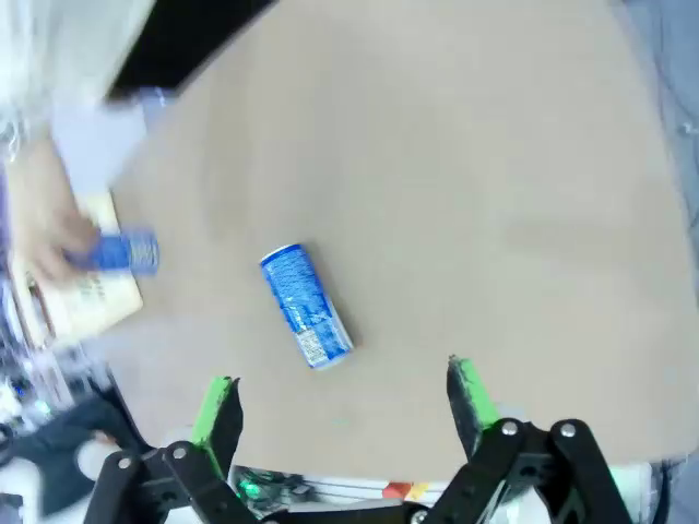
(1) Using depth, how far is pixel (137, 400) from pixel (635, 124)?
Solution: 108.4 centimetres.
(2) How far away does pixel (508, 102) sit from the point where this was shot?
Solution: 28.7 centimetres.
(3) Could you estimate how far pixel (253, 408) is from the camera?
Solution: 57.3 centimetres.
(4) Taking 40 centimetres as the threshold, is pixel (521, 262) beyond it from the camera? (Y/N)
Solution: N.
